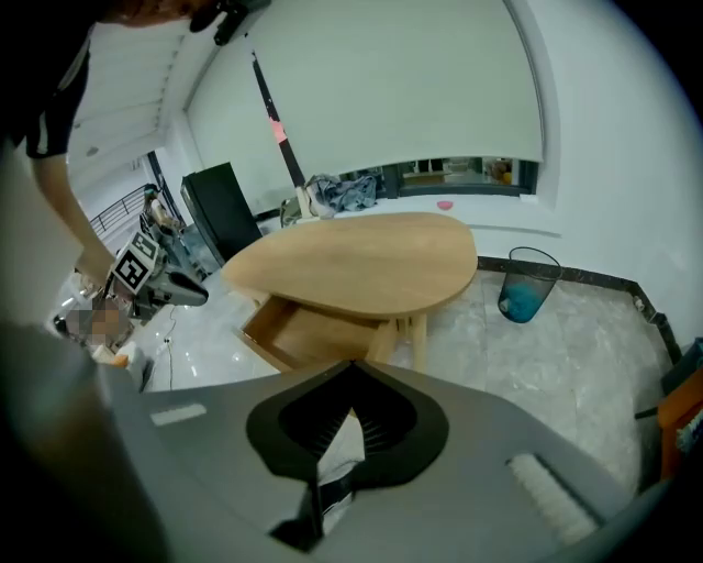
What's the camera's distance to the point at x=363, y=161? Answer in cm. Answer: 97.0 cm
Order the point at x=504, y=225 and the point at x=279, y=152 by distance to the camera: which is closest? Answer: The point at x=504, y=225
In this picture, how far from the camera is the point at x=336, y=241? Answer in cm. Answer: 50.2 cm
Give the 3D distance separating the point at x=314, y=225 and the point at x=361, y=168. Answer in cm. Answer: 63.0 cm
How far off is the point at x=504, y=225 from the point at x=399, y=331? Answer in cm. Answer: 79.7 cm
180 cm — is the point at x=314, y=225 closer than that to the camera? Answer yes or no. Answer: Yes
